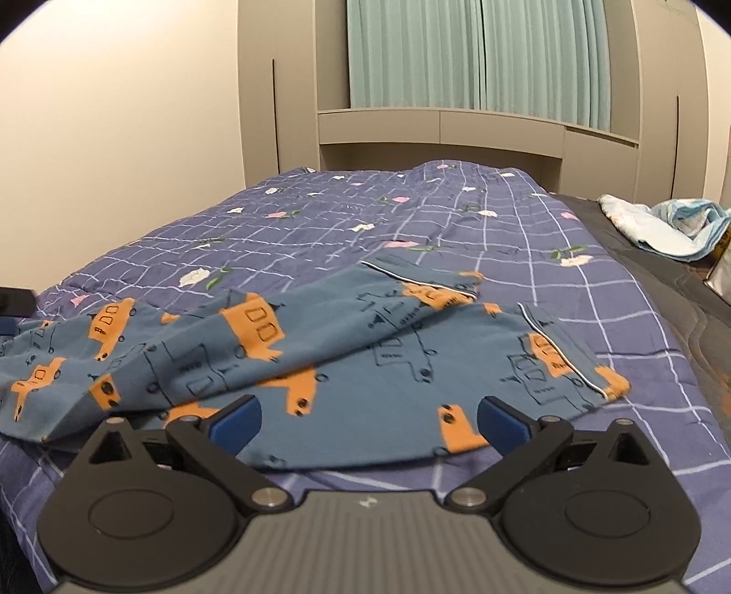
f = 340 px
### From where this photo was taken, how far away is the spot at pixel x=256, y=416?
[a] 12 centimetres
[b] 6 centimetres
[a]

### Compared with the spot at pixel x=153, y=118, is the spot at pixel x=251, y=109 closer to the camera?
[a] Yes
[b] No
[b]

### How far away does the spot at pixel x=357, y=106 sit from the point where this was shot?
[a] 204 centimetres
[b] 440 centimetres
[a]

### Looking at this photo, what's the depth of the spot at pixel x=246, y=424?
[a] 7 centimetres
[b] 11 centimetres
[b]

